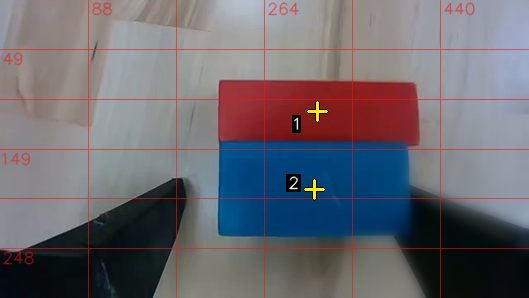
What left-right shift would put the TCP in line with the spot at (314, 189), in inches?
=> right: 0.2
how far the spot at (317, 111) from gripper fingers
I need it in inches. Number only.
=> 1.4
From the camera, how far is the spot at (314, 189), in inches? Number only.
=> 3.3
